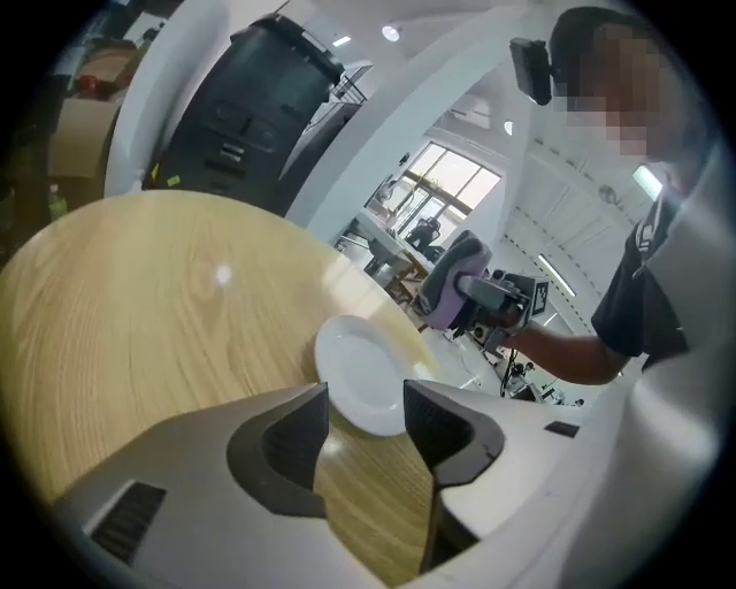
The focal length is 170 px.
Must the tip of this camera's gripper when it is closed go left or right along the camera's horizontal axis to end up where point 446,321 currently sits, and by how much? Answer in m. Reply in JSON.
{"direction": "right", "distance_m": 0.094}

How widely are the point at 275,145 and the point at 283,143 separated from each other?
0.04 metres

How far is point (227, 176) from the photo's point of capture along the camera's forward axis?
57.7 cm

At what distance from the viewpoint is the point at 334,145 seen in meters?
0.64

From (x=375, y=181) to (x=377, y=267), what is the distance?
0.40 meters

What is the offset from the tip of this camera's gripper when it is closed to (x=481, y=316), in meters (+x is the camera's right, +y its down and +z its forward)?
(0.157, -0.023, 0.118)

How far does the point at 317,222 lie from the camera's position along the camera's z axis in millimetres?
752

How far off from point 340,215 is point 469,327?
2.435 ft

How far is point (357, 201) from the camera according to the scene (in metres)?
0.75

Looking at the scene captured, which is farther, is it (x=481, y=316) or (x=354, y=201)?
(x=354, y=201)

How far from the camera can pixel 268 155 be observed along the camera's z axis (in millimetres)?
626

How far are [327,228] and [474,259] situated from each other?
749 mm

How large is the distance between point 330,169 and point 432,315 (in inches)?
30.23

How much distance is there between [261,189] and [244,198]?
0.10 m

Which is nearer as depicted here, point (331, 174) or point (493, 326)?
point (493, 326)

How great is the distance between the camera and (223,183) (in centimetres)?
58.9

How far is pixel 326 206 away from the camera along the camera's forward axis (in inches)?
27.70

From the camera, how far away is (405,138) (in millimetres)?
589

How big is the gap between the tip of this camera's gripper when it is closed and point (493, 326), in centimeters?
20.5

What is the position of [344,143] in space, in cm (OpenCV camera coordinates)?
(-10.3, -66.1, 60.7)

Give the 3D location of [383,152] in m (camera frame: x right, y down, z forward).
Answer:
(0.064, -0.602, 0.607)

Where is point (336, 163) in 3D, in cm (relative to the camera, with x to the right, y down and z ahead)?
(-13.7, -56.8, 63.7)

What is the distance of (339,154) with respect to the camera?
2.044 ft
